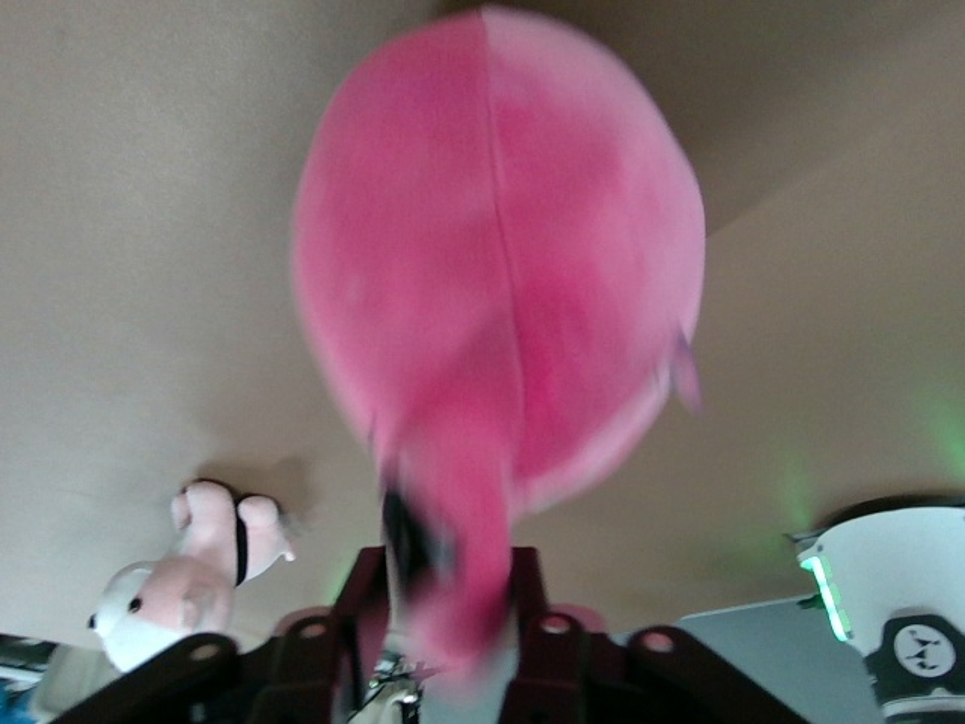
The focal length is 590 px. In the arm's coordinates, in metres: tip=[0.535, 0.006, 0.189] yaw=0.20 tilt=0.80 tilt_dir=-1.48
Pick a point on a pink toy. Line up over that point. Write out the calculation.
Pink toy: at (501, 211)
Going straight down, the gripper lands at: (447, 576)
Error right in the picture ≈ 0.009 m
Error up in the picture ≈ 0.073 m
Picture right, in the arm's axes = (cos(yaw), sin(yaw)) = (cos(0.20), sin(0.20)) = (0.980, 0.199)
Picture up, in the arm's axes = (-sin(yaw), cos(yaw)) = (-0.199, 0.980)
Move = error right × picture right + error up × picture up = 0.009 × (0.980, 0.199) + 0.073 × (-0.199, 0.980) = (-0.006, 0.073) m
Goal = tip + move = (0.535, 0.006) + (-0.006, 0.073) = (0.529, 0.079) m
Distance to move = √((-0.006)² + 0.073²) = 0.073 m
Lined up to begin with (within 0.02 m)? 0.073 ≥ 0.02, so no
